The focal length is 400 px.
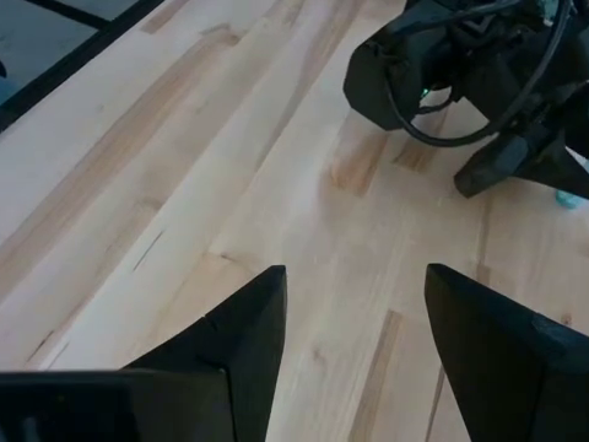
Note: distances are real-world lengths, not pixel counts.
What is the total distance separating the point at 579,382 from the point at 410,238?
258 mm

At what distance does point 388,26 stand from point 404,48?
1.7 centimetres

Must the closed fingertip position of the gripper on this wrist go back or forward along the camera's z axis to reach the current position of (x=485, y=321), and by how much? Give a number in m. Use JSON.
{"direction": "back", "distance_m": 0.036}

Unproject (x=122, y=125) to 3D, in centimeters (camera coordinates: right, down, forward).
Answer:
(-13.9, -7.7, 33.5)

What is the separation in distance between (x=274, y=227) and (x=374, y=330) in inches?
4.03

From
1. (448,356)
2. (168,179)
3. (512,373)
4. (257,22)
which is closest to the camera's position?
(512,373)

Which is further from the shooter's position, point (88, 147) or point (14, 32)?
point (14, 32)

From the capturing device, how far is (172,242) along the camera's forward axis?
283mm

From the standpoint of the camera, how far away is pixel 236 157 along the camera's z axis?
32.8 centimetres

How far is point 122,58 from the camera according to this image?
1.240ft

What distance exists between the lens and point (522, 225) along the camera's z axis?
12.50 inches

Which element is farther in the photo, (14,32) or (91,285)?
(14,32)

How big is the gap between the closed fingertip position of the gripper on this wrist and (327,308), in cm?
16.4

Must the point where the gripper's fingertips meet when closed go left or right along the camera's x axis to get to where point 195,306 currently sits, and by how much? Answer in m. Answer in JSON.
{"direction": "left", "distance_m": 0.082}

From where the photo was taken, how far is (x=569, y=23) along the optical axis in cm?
23.8

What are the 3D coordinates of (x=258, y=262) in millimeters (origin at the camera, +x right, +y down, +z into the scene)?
(-24, 29, 281)

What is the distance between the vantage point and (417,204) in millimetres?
320

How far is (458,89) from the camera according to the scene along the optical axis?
1.024 feet

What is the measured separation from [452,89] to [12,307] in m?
0.345

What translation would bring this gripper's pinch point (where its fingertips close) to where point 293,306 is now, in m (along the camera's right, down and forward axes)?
(-0.020, 0.038, 0.158)

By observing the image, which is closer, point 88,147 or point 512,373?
point 512,373

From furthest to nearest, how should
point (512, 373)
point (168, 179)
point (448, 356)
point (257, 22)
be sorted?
point (257, 22)
point (168, 179)
point (448, 356)
point (512, 373)

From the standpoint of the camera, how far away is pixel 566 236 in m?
0.315

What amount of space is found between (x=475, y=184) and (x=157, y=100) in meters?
0.272

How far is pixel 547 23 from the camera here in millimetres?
262

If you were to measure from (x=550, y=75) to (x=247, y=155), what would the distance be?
0.232 metres

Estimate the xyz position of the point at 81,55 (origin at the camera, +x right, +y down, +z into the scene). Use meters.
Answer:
(-0.190, -0.148, 0.373)
